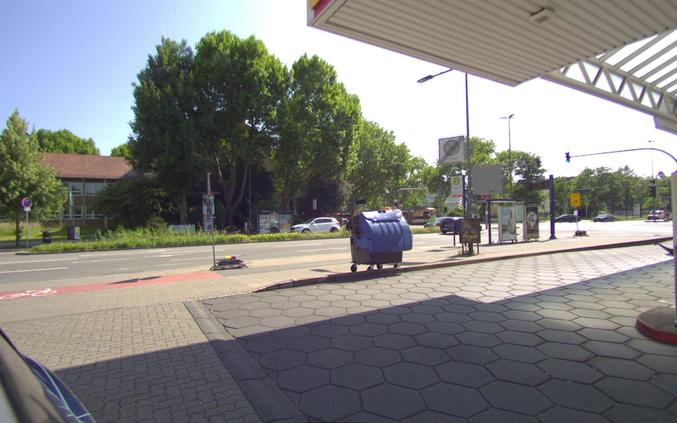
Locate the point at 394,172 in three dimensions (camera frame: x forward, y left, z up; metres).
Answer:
(62.49, -10.81, 6.44)

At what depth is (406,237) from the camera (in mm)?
8674

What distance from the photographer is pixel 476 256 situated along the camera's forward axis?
11.9 metres

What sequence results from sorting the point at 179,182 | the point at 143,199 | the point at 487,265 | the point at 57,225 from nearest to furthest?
the point at 487,265, the point at 179,182, the point at 143,199, the point at 57,225

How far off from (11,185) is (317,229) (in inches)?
797

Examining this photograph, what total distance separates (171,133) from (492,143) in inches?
2647

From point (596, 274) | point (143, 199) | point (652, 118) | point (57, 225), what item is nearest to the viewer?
point (596, 274)

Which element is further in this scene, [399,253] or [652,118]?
[652,118]

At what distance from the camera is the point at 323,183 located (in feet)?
155

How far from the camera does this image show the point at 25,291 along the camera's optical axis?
8.28 m

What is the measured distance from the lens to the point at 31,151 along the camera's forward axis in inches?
923

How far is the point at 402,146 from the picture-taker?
63.6 metres

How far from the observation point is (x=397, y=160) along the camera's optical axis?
2508 inches

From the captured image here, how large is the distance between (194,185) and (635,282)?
121 feet

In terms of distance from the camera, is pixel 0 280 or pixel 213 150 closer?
pixel 0 280

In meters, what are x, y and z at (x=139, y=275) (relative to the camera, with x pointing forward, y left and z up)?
(10.51, 5.79, -1.90)

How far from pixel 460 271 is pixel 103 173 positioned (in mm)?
65990

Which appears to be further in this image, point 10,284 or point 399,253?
point 10,284

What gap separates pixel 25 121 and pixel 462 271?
29.1m

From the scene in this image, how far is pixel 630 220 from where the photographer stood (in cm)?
7209

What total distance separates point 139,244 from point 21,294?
12988 mm

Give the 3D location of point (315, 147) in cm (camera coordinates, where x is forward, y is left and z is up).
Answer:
(3927, 195, 687)

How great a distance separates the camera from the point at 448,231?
30.2 metres
